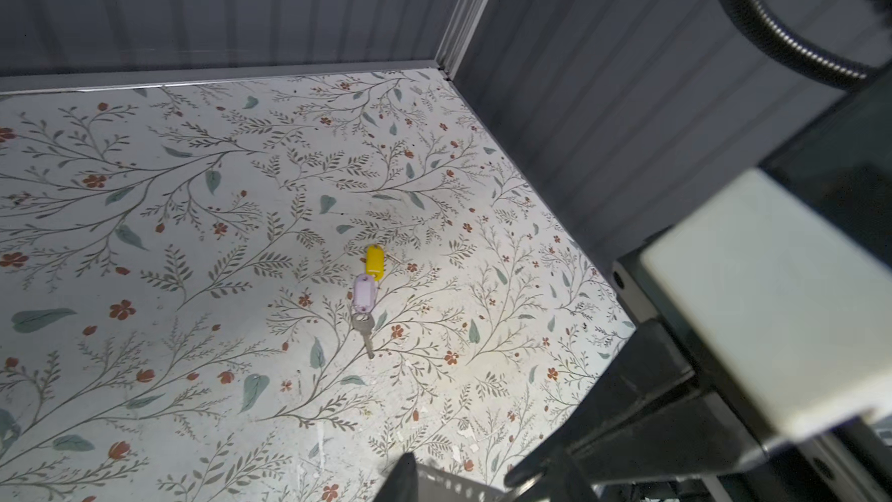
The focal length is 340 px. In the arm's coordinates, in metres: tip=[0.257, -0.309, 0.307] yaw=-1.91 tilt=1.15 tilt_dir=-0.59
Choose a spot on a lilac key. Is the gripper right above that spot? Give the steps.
Lilac key: at (367, 288)
Spot straight below the gripper: (482, 465)
Offset right in the picture: about -0.010 m
Offset up in the picture: about 0.211 m
Picture right, in the arm's axes = (cos(yaw), sin(yaw)) = (cos(-1.91), sin(-1.91)) = (-0.333, -0.943)
Picture up, in the arm's axes = (-sin(yaw), cos(yaw)) = (0.943, -0.333)
Move = offset right * picture right + offset up * picture up = -0.010 * (-0.333, -0.943) + 0.211 * (0.943, -0.333) = (0.202, -0.061) m
Goal = tip + move = (0.257, -0.309) + (0.202, -0.061) = (0.459, -0.370) m
Length of the move = sqrt(0.202^2 + (-0.061)^2) = 0.211 m
Lined up (within 0.02 m)? 0.211 >= 0.02, so no
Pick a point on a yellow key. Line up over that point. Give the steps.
Yellow key: at (377, 255)
Spot straight below the gripper: (482, 465)
Offset right in the picture: about -0.007 m
Offset up in the picture: about 0.260 m
Picture right, in the arm's axes = (cos(yaw), sin(yaw)) = (cos(-1.91), sin(-1.91)) = (-0.333, -0.943)
Picture up, in the arm's axes = (-sin(yaw), cos(yaw)) = (0.943, -0.333)
Move = offset right * picture right + offset up * picture up = -0.007 * (-0.333, -0.943) + 0.260 * (0.943, -0.333) = (0.248, -0.080) m
Goal = tip + move = (0.257, -0.309) + (0.248, -0.080) = (0.505, -0.389) m
Length of the move = sqrt(0.248^2 + (-0.080)^2) = 0.261 m
Lined up to begin with (within 0.02 m)? 0.261 >= 0.02, so no
